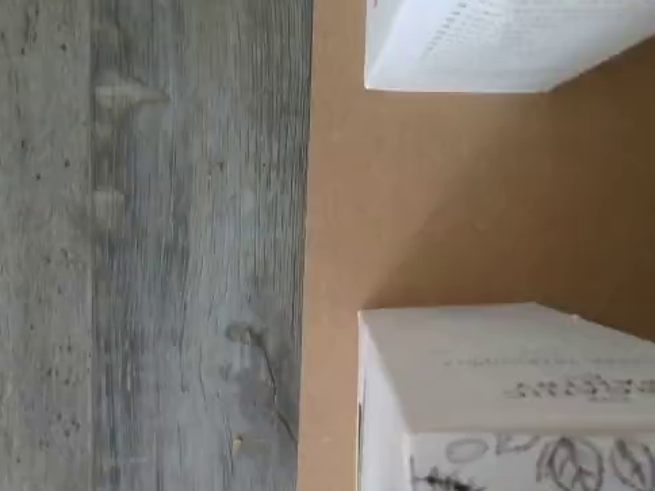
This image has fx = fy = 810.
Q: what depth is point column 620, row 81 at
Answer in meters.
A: Depth: 0.290 meters.
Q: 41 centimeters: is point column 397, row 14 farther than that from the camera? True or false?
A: False
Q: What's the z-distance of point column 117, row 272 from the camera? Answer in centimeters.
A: About 36.1 centimeters from the camera.
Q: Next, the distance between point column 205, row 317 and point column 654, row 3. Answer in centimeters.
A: The distance is about 25.0 centimeters.
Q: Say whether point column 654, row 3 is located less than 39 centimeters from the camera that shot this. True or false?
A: True
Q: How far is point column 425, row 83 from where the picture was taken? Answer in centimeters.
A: Estimated at 27.4 centimeters.
